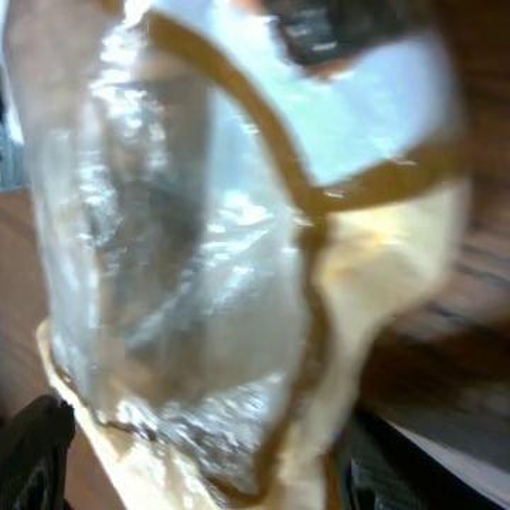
What would it take, sideways and vertically, for the arm to point at the snack bag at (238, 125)?
a: right 0.5 cm / down 5.8 cm b: right 0.5 cm / up 5.8 cm
Answer:
b
